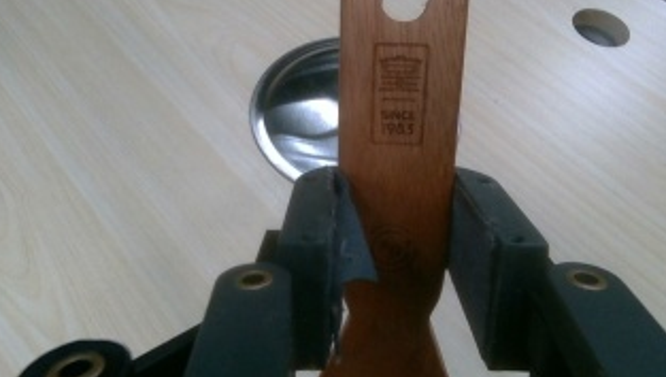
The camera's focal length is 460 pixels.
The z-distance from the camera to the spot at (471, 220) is 3.3 inches.
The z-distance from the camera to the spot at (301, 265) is 2.9 inches.
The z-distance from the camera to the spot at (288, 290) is 2.7 inches.
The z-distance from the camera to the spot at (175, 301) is 10.1 inches.
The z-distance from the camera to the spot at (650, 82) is 14.0 inches.
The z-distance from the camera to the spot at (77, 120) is 12.3 inches.
